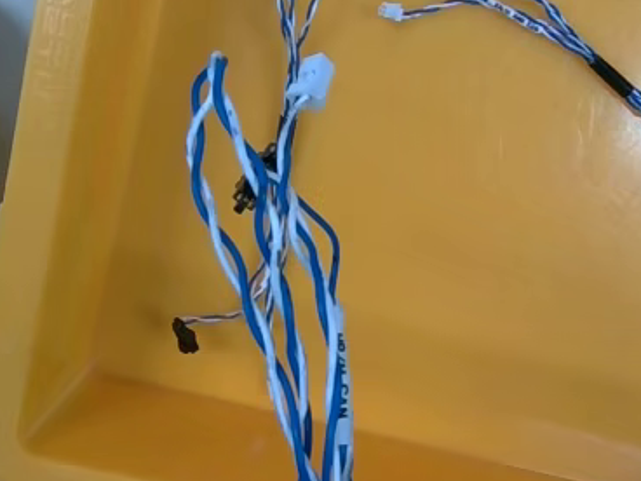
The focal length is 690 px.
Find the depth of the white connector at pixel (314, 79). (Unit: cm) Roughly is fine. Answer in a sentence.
Relative to the camera, the white connector at pixel (314, 79) sits at a depth of 25 cm.
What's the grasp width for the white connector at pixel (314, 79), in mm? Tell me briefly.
The white connector at pixel (314, 79) is roughly 12 mm across.
